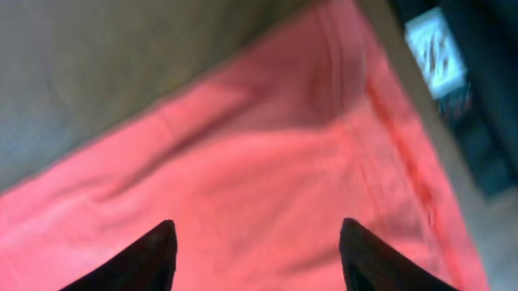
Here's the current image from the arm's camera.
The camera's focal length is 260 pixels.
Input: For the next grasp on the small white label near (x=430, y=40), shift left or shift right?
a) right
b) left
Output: a
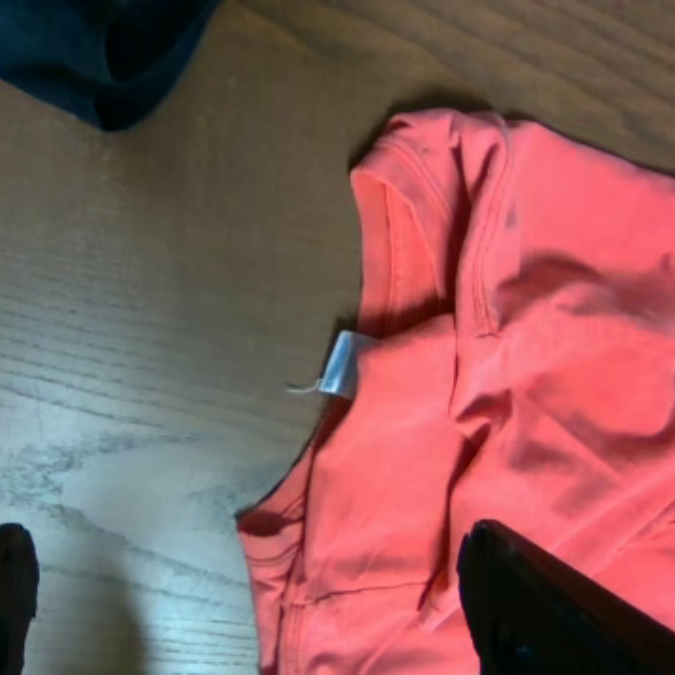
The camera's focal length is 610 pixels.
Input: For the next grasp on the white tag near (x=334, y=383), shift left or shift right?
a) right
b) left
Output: a
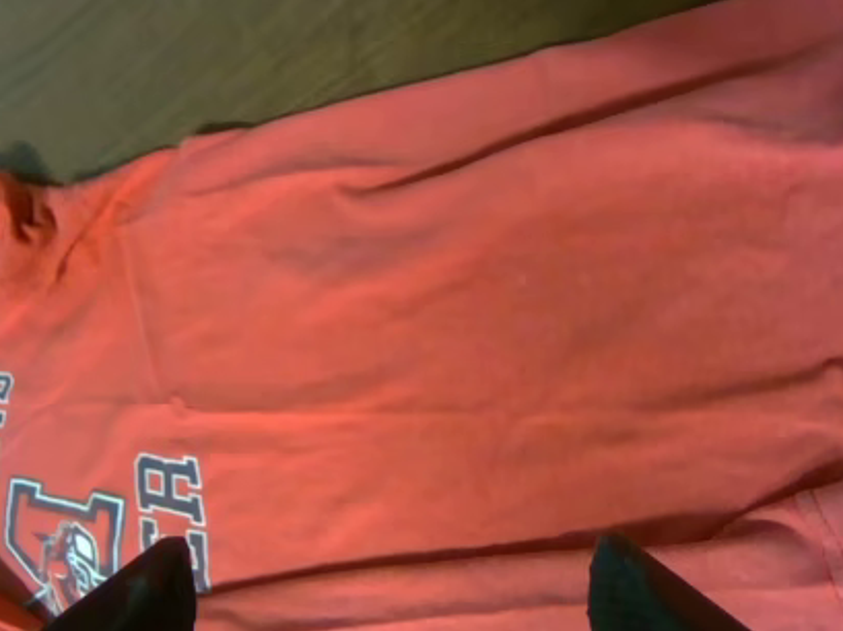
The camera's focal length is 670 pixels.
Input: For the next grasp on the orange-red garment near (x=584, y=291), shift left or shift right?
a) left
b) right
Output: b
